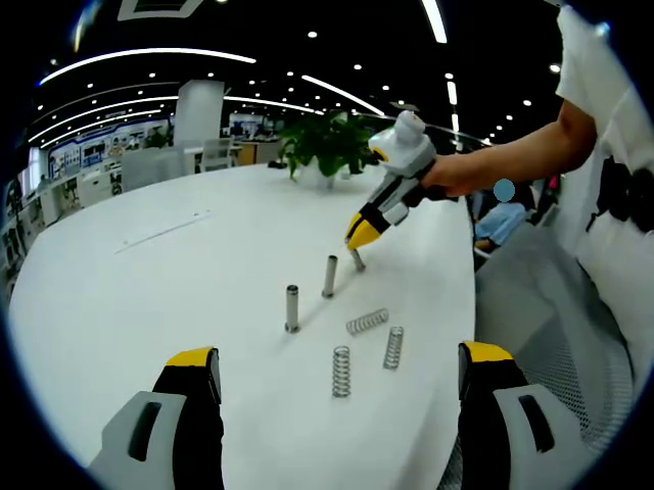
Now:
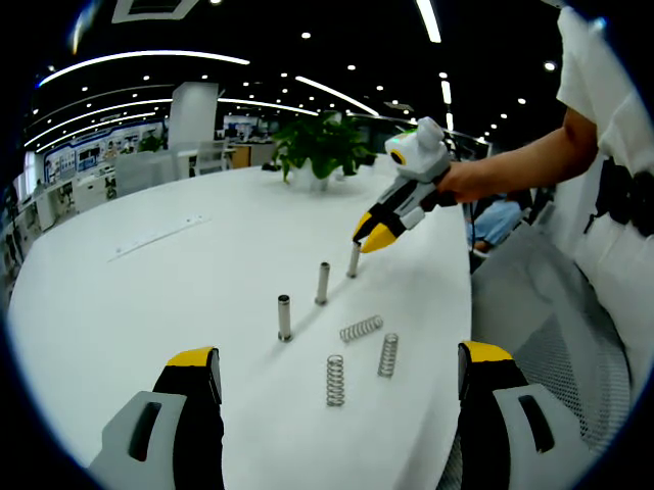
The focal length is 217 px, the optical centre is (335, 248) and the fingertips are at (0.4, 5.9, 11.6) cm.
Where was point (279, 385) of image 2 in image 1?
[285, 375]
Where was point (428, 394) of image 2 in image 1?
[431, 389]
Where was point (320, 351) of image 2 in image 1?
[327, 343]
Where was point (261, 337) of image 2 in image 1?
[267, 328]
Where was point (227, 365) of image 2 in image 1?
[231, 360]
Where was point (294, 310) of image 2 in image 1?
[302, 302]
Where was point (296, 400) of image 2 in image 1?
[302, 391]
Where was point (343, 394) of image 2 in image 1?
[349, 385]
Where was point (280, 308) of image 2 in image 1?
[288, 298]
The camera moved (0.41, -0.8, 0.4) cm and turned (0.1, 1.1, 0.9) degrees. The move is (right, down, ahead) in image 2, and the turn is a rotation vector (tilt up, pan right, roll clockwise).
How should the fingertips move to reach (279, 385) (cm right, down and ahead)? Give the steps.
Match in image 1: (285, 375)
Lens distortion: too large to triangulate
Depth by eye ~ 17.0 cm
Right of the camera ~ -5.3 cm
Down from the camera ~ 12.9 cm
Offset = (right, down, depth) - fingertips = (-5.3, 12.9, 17.0) - (0.4, 5.9, 11.6) = (-5.7, 7.0, 5.4) cm
Between the fingers? no
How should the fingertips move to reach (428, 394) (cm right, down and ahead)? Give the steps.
Match in image 1: (431, 389)
Lens distortion: too large to triangulate
Depth by eye ~ 17.0 cm
Right of the camera ~ 9.6 cm
Down from the camera ~ 15.0 cm
Offset = (right, down, depth) - fingertips = (9.6, 15.0, 17.0) - (0.4, 5.9, 11.6) = (9.2, 9.1, 5.4) cm
Between the fingers? no
